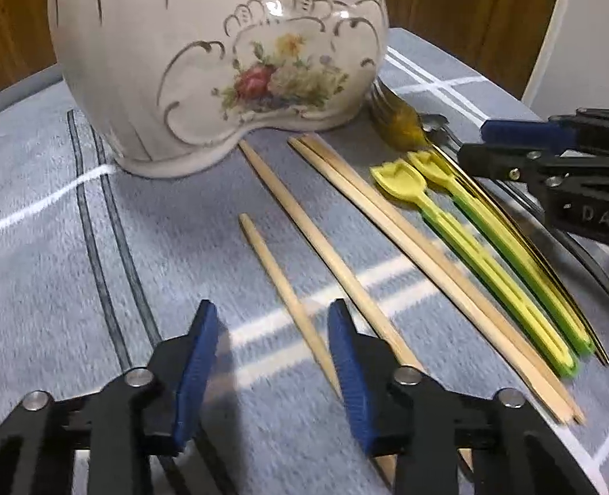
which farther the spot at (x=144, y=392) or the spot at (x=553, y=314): the spot at (x=553, y=314)
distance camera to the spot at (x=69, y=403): 7 centimetres
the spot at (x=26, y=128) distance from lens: 19 centimetres
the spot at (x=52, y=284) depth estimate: 13 centimetres
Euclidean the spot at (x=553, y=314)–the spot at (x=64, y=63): 24 centimetres
